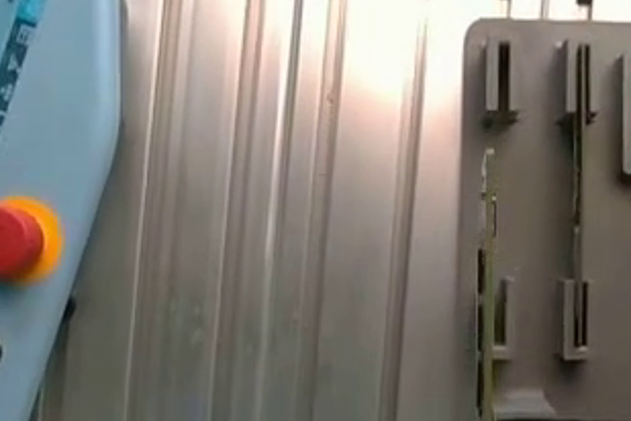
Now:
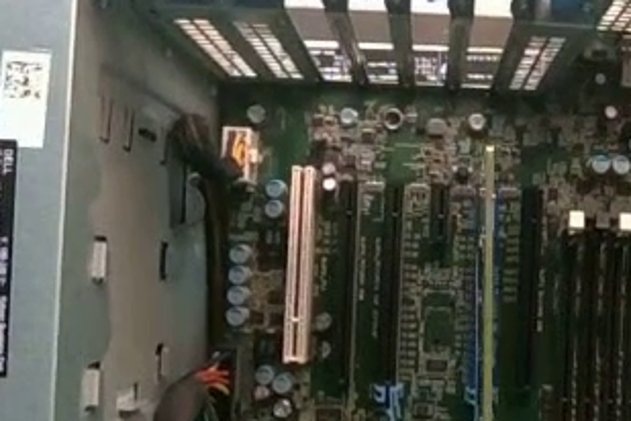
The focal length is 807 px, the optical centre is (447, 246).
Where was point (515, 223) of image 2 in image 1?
out of view
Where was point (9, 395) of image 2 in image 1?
out of view
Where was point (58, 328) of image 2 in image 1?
out of view
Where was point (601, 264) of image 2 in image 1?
out of view
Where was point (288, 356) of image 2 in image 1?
out of view
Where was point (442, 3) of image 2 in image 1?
out of view
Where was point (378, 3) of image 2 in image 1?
out of view
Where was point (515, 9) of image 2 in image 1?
out of view
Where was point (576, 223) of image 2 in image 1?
out of view
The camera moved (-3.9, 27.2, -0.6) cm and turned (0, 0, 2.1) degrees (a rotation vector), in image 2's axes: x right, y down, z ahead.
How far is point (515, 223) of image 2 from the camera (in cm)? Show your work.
In image 1: out of view, so can't triangulate
Depth by eye ≈ 36.6 cm
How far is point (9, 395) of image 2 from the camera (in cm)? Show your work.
In image 1: out of view, so can't triangulate
Depth by eye ≈ 21.6 cm
